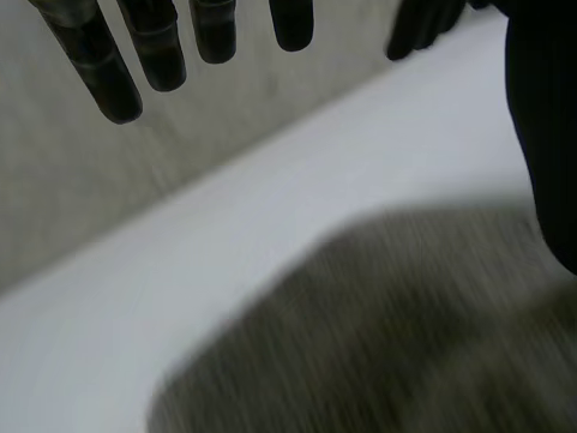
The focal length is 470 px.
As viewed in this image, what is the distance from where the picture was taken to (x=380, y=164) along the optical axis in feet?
1.378

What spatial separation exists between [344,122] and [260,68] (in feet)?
0.572

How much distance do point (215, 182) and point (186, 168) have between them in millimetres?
73

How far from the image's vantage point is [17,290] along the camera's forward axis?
1.912ft

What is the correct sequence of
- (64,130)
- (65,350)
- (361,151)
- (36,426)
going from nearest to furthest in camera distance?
(36,426)
(65,350)
(361,151)
(64,130)

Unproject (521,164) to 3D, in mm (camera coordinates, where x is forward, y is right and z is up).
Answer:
(316, 159, 35)

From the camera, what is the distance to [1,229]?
0.581 m

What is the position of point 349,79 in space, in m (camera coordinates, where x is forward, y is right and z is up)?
(0.772, 0.100, 0.224)

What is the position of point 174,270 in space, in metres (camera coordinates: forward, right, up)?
(0.416, -0.099, -0.047)

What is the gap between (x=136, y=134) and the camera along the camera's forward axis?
63.5 centimetres

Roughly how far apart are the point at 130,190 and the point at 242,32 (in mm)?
272

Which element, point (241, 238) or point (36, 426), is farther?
point (241, 238)

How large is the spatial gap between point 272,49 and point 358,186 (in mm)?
381

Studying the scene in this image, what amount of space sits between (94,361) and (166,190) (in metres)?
0.361

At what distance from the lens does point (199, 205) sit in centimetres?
56.2

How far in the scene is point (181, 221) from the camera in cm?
53.9

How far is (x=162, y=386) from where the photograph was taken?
10.49 inches

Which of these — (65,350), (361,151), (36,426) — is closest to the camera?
(36,426)

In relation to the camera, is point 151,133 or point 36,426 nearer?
point 36,426

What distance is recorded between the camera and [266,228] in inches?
16.09

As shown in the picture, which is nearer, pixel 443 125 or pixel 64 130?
pixel 443 125

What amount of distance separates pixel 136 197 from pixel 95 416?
0.411 metres

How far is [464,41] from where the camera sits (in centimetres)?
73.5
